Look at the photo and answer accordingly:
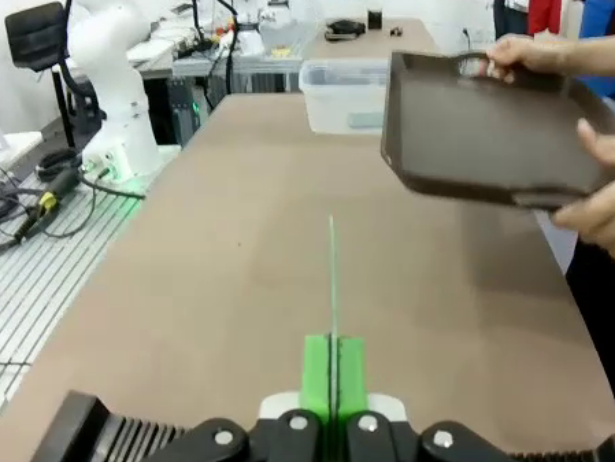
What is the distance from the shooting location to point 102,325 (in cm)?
52.0

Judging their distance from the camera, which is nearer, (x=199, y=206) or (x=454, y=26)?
(x=199, y=206)

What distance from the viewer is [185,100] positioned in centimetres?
211.5

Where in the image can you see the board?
(332, 289)

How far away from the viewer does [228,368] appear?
465 millimetres

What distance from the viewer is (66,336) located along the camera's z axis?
50.6 cm

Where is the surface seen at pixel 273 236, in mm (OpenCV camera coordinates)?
(-45, 7, 652)

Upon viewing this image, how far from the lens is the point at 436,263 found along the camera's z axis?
1.925 ft

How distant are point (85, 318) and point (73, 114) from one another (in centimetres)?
315.1

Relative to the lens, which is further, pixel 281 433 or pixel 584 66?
pixel 584 66

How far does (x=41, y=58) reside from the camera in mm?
2492

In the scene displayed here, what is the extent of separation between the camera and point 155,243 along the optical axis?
0.654 metres

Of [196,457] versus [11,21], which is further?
[11,21]

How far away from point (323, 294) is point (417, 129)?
0.208 m

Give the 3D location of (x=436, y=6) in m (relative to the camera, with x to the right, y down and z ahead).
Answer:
(0.821, -1.454, 2.892)

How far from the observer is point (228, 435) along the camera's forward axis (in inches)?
4.00

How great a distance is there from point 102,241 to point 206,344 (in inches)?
19.92

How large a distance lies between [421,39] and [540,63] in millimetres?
1674
